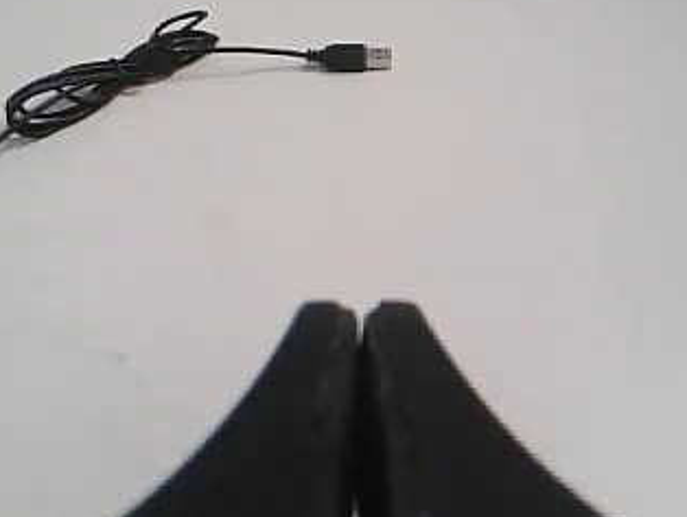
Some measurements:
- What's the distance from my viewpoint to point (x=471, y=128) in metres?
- approx. 0.460 m
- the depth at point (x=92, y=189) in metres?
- approx. 0.436 m
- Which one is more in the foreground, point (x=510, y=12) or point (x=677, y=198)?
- point (x=677, y=198)
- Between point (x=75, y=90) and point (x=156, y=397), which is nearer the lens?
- point (x=156, y=397)
